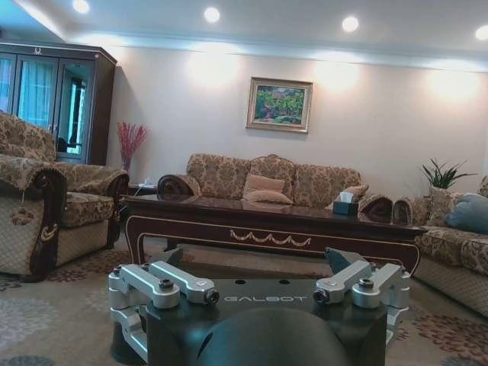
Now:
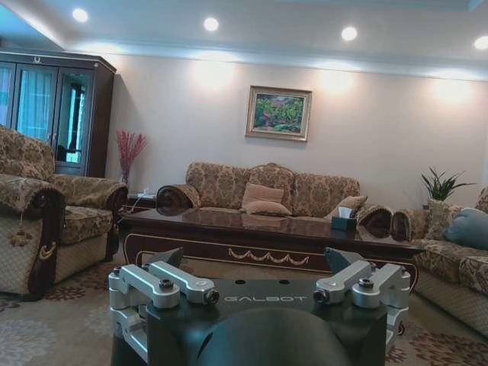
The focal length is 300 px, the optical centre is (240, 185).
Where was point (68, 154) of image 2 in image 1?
[68, 148]
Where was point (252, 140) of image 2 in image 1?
[252, 132]
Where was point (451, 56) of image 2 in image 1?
[452, 46]
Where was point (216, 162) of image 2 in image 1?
[217, 153]
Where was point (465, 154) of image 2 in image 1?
[466, 145]
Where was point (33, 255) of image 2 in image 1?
[35, 236]
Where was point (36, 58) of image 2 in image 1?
[36, 49]
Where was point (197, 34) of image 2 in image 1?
[198, 26]
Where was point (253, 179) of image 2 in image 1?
[254, 170]
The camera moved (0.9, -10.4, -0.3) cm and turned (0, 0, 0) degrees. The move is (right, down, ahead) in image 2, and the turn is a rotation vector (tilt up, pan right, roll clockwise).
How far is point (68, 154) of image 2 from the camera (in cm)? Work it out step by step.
Same point in image 1: (68, 148)
Lens distortion: small
Corrected for the turn = (68, 148) rotated by (0, 0, 0) degrees = (68, 148)
Shift in y = 148 − 154 = -6 px, too small to triangulate
Depth by eye ≈ 363.8 cm
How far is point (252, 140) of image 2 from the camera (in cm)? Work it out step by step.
Same point in image 1: (252, 132)
Lens distortion: small
Corrected for the turn = (252, 132) rotated by (0, 0, 0) degrees = (252, 132)
Shift in y = 132 − 140 = -8 px, too small to triangulate
Depth by eye ≈ 384.2 cm
